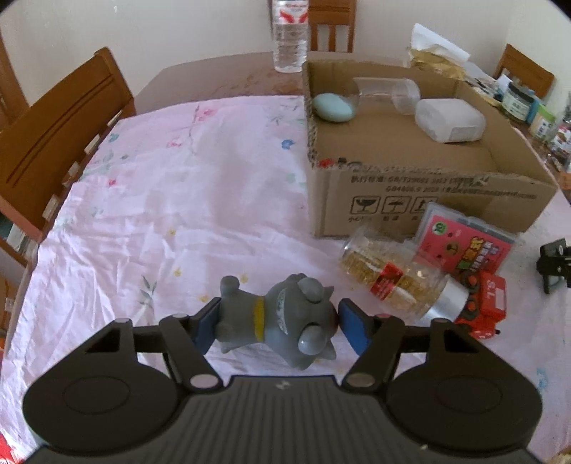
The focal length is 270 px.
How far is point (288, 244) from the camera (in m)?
0.216
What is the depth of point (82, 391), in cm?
4.4
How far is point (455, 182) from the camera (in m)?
0.158
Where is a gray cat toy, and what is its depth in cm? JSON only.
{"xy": [294, 319], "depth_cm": 12.7}
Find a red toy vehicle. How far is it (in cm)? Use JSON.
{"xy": [486, 305], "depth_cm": 14.8}
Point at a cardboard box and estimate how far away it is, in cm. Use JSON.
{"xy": [502, 181], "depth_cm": 15.1}
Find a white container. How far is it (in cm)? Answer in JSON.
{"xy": [449, 120], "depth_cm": 24.6}
